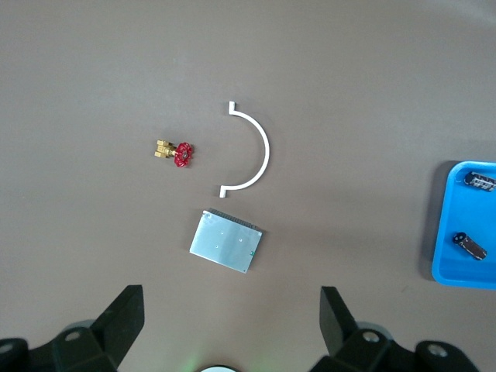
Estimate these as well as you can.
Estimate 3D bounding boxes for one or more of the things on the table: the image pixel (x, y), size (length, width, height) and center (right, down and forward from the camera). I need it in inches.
1. brass valve: [182, 153]; [3.0, 1.8, 1.6]; [-6.0, -2.7, 24.6] in

